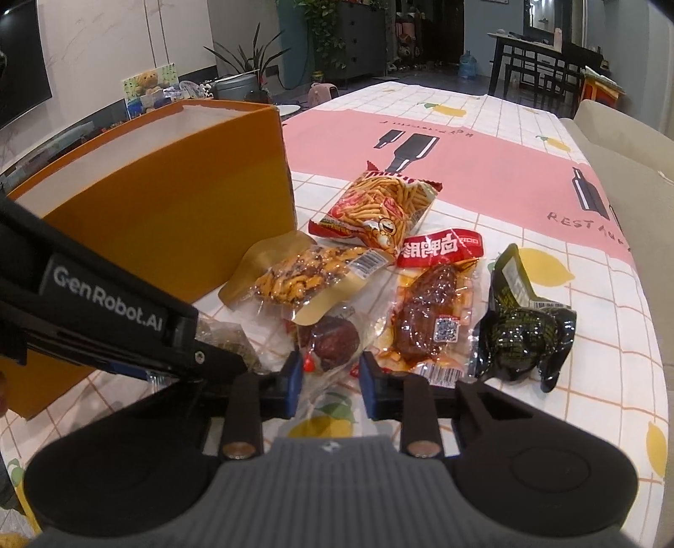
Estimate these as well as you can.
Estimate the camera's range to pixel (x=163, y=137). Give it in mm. about 313 millimeters
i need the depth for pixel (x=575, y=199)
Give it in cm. about 30.2 centimeters
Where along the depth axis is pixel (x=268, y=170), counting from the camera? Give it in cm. about 21.4 centimeters
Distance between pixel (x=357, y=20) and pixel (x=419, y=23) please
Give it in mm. about 2578 millimeters
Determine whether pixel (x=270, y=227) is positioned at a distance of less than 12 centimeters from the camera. no
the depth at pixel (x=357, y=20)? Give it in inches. about 94.9 inches
